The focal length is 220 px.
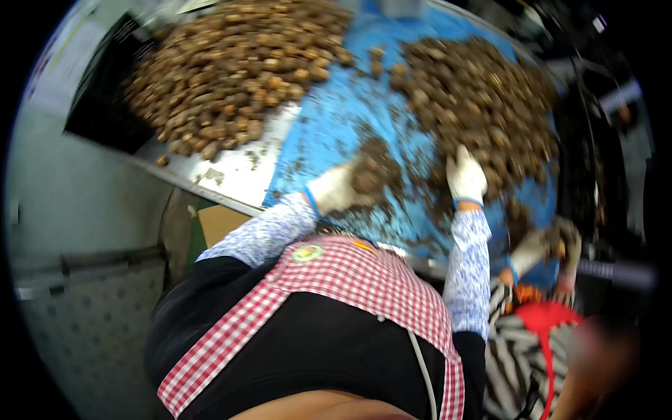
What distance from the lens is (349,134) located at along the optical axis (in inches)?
21.27

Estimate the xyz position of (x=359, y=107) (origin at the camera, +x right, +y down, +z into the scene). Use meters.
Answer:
(0.072, -0.273, 0.535)

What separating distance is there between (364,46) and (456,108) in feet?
1.111

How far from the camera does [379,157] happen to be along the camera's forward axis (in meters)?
0.525

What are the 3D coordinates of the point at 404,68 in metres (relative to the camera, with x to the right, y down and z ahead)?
(0.213, -0.417, 0.519)

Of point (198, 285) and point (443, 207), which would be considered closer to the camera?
point (198, 285)

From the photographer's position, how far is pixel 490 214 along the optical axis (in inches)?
19.48

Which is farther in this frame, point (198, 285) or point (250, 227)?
point (250, 227)

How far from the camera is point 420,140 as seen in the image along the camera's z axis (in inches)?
20.52

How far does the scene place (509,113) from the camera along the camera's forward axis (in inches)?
15.99

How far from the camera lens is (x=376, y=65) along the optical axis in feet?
1.723

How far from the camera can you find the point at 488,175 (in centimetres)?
43.0

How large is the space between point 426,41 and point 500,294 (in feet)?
2.580

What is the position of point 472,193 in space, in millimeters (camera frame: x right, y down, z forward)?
(273, -30, 358)

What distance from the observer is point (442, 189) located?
50.7 centimetres

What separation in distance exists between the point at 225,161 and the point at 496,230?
81.7 centimetres

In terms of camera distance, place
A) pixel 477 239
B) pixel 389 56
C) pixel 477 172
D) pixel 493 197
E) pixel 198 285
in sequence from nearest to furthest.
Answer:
pixel 198 285, pixel 477 239, pixel 477 172, pixel 493 197, pixel 389 56

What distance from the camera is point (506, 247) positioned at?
0.481 metres

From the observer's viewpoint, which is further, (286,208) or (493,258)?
(493,258)

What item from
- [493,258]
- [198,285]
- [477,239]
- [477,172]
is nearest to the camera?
[198,285]

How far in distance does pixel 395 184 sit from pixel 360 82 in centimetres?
31.0

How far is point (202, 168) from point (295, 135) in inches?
11.58

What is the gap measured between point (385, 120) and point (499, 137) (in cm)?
32.0
